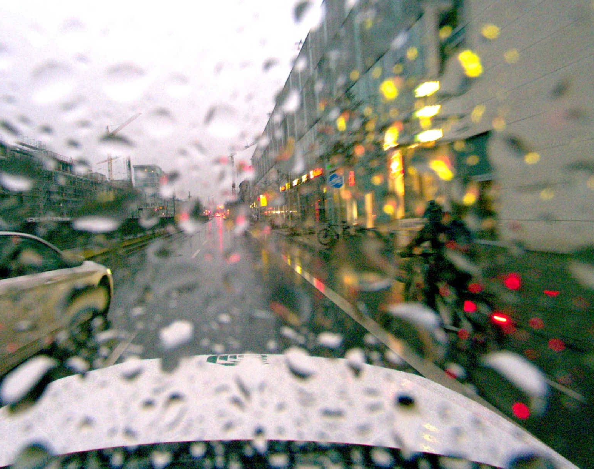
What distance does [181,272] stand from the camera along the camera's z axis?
9979mm

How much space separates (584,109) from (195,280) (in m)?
9.70

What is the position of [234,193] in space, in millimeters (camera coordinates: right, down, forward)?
(-7386, -4625, 41841)

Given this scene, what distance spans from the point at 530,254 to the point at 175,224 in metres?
29.0

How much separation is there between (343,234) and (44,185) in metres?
19.8

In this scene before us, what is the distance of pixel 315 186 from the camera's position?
47.1 ft

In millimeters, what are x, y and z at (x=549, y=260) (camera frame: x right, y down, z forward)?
(6224, 618, 10879)

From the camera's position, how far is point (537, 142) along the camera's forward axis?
1095 centimetres

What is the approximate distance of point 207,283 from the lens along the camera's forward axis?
8.37 meters

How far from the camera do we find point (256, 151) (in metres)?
41.5

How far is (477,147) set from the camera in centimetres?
966

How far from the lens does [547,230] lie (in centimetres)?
1097

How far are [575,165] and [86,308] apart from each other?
35.9 ft

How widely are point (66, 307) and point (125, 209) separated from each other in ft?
136

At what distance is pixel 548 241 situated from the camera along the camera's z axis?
10975mm

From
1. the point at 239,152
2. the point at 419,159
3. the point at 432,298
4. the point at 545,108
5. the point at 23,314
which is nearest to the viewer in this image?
the point at 23,314

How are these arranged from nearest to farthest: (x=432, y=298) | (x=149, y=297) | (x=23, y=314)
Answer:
(x=23, y=314)
(x=432, y=298)
(x=149, y=297)

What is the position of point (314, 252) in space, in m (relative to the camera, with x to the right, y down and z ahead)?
(0.51, 0.66, 14.45)

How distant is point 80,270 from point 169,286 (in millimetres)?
3386

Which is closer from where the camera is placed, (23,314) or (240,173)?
(23,314)

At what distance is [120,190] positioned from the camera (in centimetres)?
4084

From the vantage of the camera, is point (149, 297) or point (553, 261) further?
point (553, 261)
